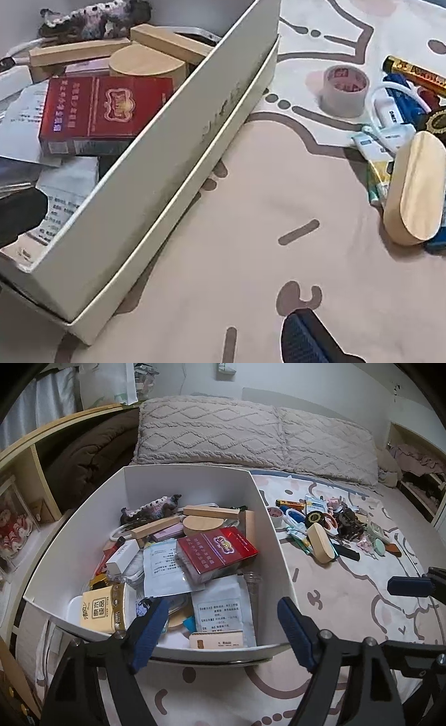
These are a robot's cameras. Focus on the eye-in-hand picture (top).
> Tell me the distance from the viewpoint to the battery at (420,70). Use a full sentence.
The scene depth at the battery at (420,70) is 37.7 centimetres.
> If you measured from the camera, would the point at (50,276) or the wooden oval case at (412,187) be closer? Use a full sentence.
Comparing how far the point at (50,276) and the wooden oval case at (412,187) are from the camera, the nearer is the point at (50,276).
> From where this photo was taken, how far away is the point at (122,207)? Use a full sentence.
The estimated depth of the point at (122,207) from the camera is 20.6 centimetres.
> distance the wooden oval case at (412,187) and the battery at (420,70)
Use a full sentence.
The Euclidean distance from the wooden oval case at (412,187) to the battery at (420,70) measures 17.0 centimetres.
> Checking: how far is the point at (116,247) from the point at (142,70)? Use a full sentence.
The point at (142,70) lies at a distance from the point at (116,247) of about 15.2 centimetres.
> What distance is the point at (142,70) from the camera at? Use a full sentence.
In this image, the depth of the point at (142,70) is roughly 30.7 centimetres.
